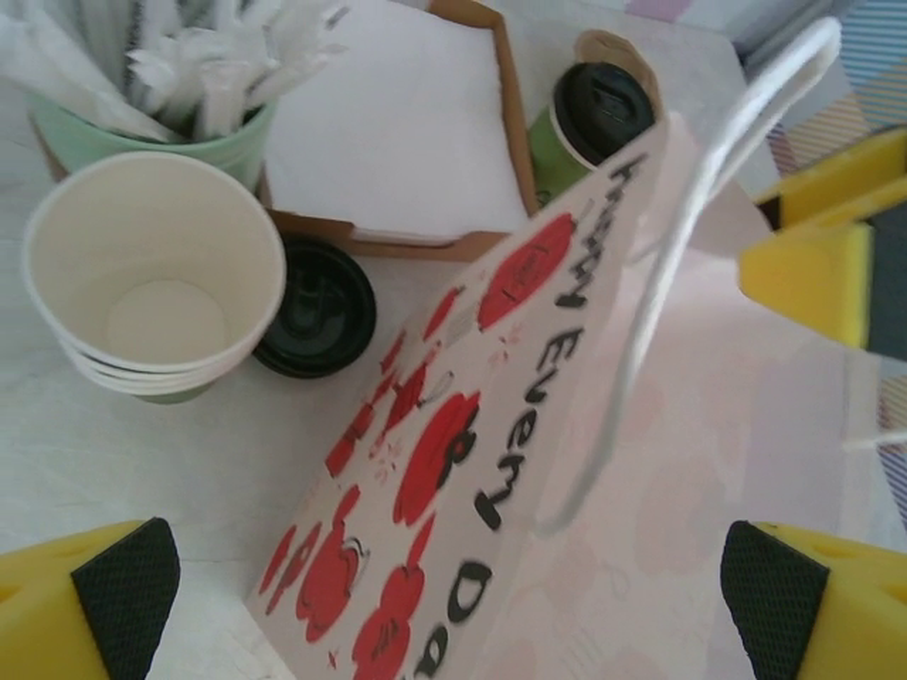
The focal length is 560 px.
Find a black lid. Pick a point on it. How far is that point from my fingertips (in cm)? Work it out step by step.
Where the fingertips would meet: at (450, 552), depth ≈ 9.3 cm
Black lid: at (322, 329), depth ≈ 37.2 cm
Ahead = object depth − fingertip depth = 37.2 − 9.3 = 27.9 cm
Right of the fingertips ≈ -8.3 cm
Down from the fingertips ≈ -4.3 cm
Distance = √(ahead² + right² + down²) = √(27.9² + (-8.3)² + (-4.3)²) = 29.4 cm
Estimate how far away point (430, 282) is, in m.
0.438
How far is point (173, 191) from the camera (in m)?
0.234
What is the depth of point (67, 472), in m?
0.306
